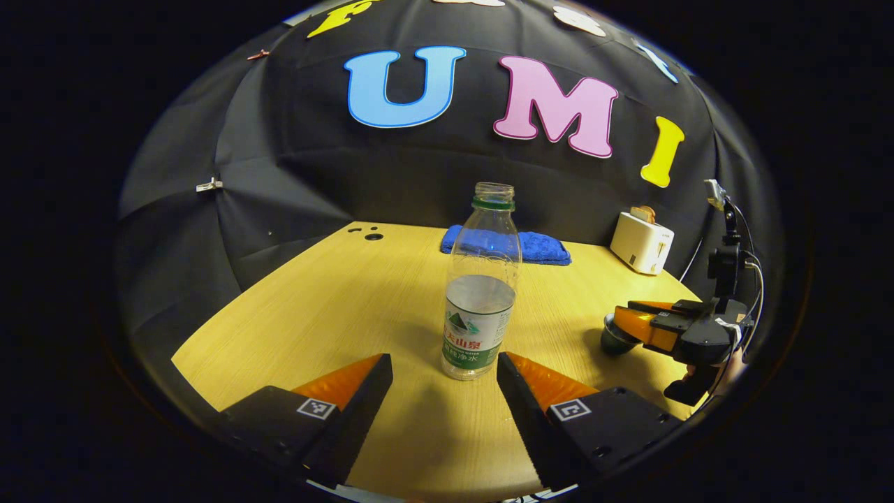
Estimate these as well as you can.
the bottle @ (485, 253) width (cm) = 6
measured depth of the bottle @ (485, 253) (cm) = 16
